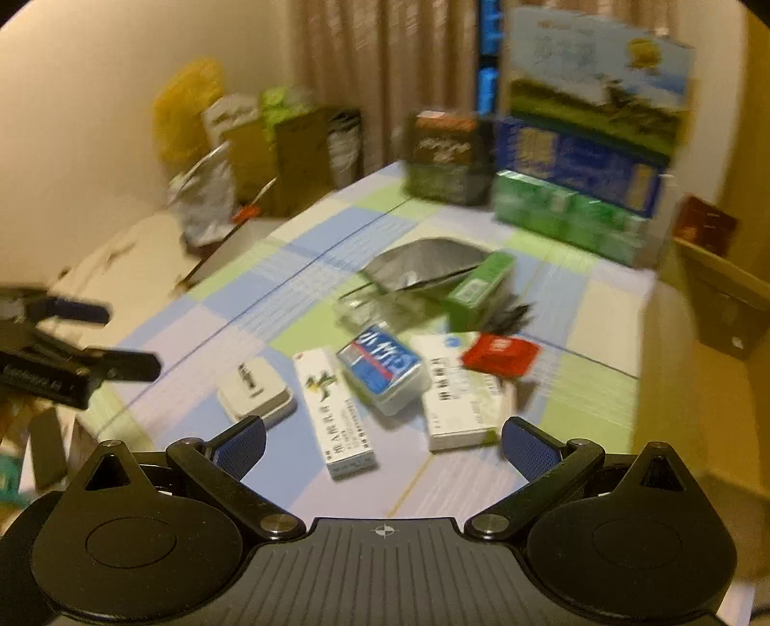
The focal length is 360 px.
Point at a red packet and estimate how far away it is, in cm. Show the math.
Pixel: (506, 357)
Edges: (494, 375), (505, 336)
Span in pixels = √((505 - 494)² + (375 - 336)²) = 41 px
Actual span ≈ 3.7 cm
Depth = focal length × actual span / span in pixels = 360 × 3.7 / 41 = 32.5 cm
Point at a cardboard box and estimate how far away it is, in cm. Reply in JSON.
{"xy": [680, 411], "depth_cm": 19.3}
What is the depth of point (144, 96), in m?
1.086
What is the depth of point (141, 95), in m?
1.072
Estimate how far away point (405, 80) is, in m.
1.352
